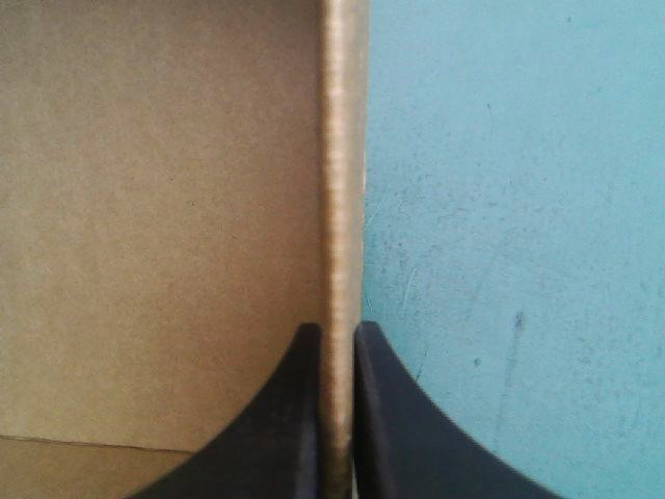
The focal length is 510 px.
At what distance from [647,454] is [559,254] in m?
0.127

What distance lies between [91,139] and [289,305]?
8.4 centimetres

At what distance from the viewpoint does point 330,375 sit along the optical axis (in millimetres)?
95

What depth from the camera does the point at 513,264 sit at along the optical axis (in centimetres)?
33.0

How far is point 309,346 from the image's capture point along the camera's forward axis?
0.105 m

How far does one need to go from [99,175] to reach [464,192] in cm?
23.8

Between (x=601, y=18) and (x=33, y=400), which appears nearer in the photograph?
(x=33, y=400)

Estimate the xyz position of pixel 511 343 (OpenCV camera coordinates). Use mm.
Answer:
(112, 73, 321)

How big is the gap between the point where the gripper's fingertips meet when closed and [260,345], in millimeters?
56

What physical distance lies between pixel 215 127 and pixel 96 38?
4.7 centimetres

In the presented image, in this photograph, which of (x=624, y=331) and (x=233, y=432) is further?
(x=624, y=331)

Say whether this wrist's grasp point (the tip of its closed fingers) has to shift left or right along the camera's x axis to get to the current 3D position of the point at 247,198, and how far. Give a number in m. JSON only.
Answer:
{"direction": "left", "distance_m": 0.028}

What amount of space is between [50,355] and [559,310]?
28.0cm

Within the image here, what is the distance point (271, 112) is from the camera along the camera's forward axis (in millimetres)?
160

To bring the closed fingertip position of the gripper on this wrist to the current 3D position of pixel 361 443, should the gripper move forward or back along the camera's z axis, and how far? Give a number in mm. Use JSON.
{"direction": "back", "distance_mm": 34}

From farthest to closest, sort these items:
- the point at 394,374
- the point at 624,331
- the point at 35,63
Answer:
the point at 624,331, the point at 35,63, the point at 394,374

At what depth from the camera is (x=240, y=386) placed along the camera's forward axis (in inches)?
6.85

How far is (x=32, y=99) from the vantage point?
0.553 feet

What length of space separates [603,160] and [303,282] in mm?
262

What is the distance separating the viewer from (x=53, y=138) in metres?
0.169

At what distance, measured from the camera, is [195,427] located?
0.584ft

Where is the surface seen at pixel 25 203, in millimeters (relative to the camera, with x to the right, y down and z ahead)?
(-102, -7, 174)

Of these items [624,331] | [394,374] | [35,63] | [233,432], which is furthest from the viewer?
[624,331]

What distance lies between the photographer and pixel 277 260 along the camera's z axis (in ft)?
0.547

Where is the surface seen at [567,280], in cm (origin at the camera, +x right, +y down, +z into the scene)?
(15.0, 3.5, 32.7)

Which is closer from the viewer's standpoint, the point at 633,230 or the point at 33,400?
the point at 33,400

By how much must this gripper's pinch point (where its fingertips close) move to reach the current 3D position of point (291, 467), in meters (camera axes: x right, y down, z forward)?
(-0.006, -0.001, -0.057)
